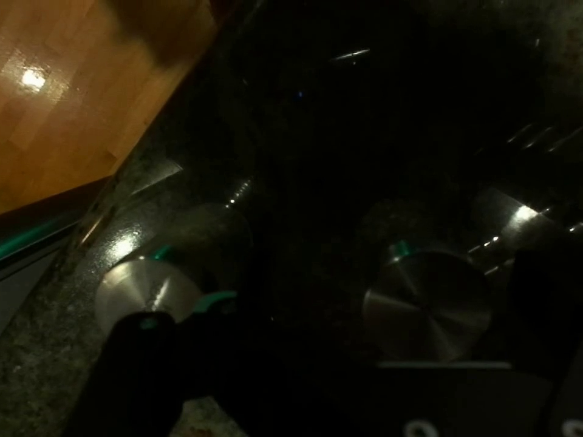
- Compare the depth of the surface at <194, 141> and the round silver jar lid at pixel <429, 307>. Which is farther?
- the surface at <194, 141>
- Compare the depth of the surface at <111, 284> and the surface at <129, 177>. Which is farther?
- the surface at <129, 177>
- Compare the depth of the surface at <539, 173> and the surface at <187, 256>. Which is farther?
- the surface at <539, 173>
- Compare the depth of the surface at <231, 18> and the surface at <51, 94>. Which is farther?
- the surface at <51, 94>
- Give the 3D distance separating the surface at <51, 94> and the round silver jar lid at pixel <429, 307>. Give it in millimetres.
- ~1299 millimeters
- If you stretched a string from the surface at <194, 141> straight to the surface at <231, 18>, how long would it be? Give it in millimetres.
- ~64 millimeters
